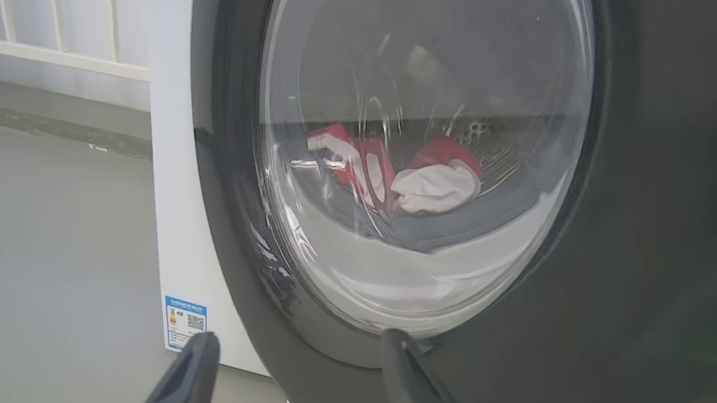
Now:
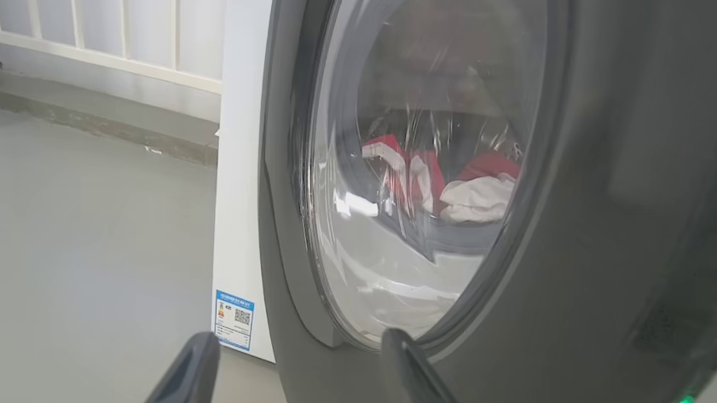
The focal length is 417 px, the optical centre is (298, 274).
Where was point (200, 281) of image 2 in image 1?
[153, 285]
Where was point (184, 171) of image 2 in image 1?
[130, 168]
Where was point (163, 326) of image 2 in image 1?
[114, 336]
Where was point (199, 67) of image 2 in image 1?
[141, 59]
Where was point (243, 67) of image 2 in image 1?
[171, 56]
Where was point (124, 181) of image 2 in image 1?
[69, 182]
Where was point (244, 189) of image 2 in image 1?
[184, 188]
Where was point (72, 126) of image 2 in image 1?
[9, 126]
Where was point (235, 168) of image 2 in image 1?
[173, 165]
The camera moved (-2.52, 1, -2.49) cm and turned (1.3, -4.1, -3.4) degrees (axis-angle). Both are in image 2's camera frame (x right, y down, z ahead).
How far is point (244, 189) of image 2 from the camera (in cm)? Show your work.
Same point in image 1: (184, 188)
Lens distortion: small
Without the rotation = (184, 188) rotated by (-1.3, 4.1, 3.4) degrees = (221, 194)
Shift in x = 221 - 244 = -23 px
Pixels from centre = 221 - 298 = -77 px
Depth = (focal length * move right - pixels from centre * move ahead) / shift = (417 * (-2.52) - (-77) * (-2.49)) / (-23) = (-1050.84 - 191.73) / (-23) = -1242.57 / (-23) = 54.0 cm
